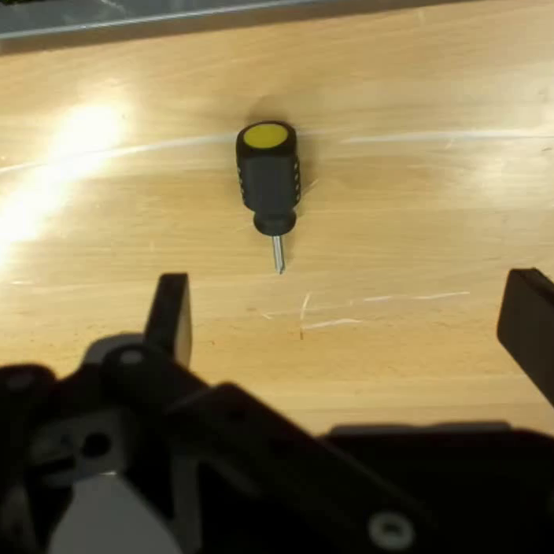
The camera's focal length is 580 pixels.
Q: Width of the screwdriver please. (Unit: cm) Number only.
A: 2.9
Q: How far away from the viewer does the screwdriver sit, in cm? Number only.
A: 27.7
